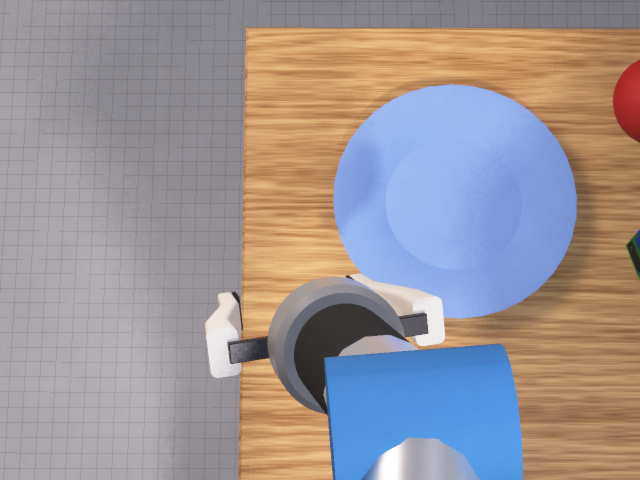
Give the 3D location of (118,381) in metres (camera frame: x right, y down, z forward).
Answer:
(-0.243, 0.170, 1.627)

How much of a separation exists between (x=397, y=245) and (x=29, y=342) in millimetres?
785

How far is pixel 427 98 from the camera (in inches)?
39.34

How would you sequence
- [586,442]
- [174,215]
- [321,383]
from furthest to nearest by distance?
[174,215] → [586,442] → [321,383]

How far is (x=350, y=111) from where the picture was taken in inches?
39.84

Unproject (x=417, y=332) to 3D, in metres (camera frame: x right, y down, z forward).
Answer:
(0.054, 0.052, 0.753)

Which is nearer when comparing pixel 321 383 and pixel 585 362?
pixel 321 383

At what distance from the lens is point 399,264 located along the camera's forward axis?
0.972m

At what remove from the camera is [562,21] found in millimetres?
1747

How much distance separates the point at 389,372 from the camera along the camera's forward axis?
21.60 inches

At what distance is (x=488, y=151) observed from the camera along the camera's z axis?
1.000 metres

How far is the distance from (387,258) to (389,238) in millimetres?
17

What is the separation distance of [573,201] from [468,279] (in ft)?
0.313

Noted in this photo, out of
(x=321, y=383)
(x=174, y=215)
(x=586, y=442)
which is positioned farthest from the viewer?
(x=174, y=215)

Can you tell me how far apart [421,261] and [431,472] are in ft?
1.515

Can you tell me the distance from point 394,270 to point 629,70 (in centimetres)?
22.1

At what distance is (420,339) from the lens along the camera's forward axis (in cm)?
76.0

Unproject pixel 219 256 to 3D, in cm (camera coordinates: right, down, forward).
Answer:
(-12.4, 2.0, 166.7)

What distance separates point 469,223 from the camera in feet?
3.233

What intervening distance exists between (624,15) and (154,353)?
74.1 centimetres

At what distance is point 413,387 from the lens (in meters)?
0.543

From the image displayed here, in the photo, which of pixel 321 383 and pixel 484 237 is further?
pixel 484 237

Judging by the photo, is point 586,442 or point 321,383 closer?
point 321,383
